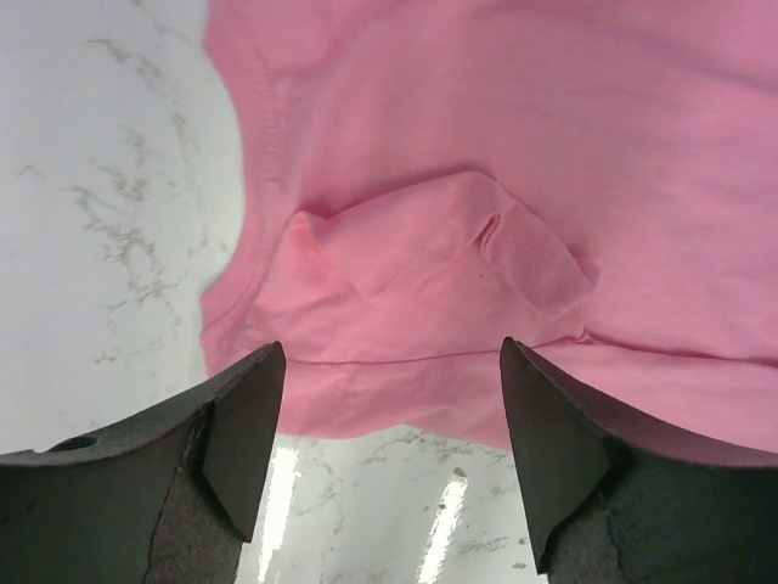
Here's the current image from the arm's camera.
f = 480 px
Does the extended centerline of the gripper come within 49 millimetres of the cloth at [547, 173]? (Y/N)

N

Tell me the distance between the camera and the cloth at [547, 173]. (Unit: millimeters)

approximately 262 millimetres

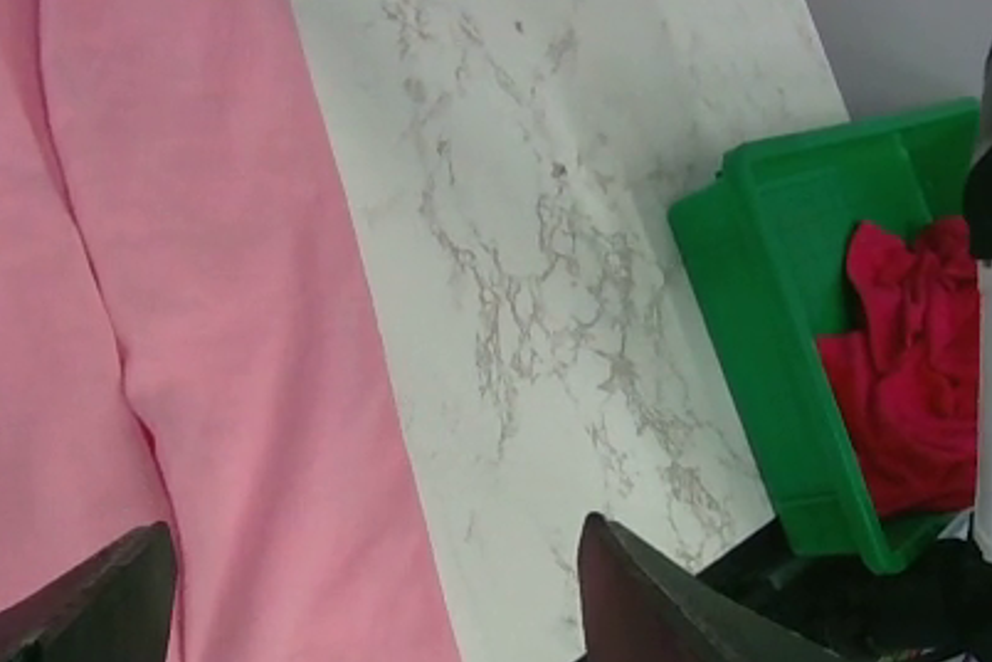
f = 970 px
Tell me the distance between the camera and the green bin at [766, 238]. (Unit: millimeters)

approximately 514 millimetres

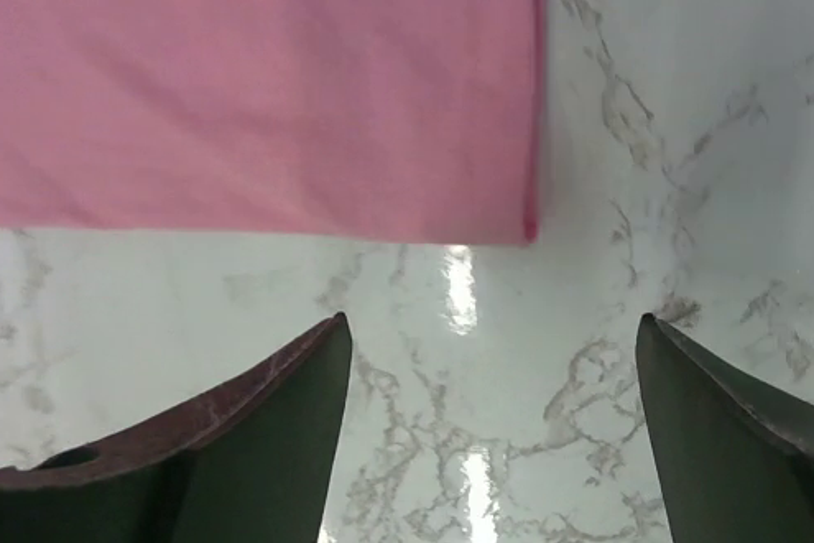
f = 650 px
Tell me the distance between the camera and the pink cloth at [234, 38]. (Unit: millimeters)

approximately 174 millimetres

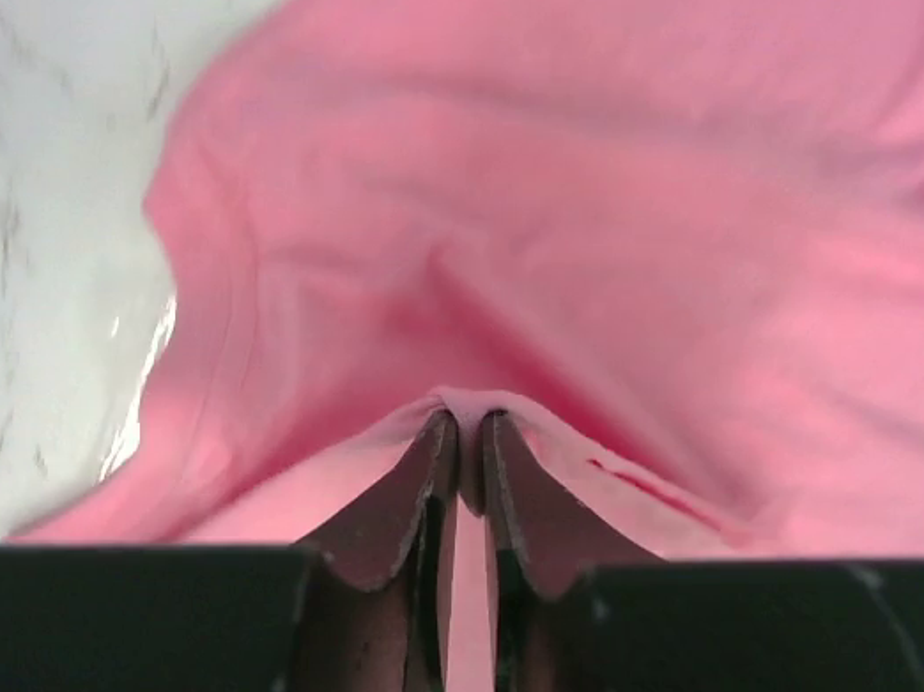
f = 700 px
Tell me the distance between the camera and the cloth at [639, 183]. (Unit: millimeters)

approximately 222 millimetres

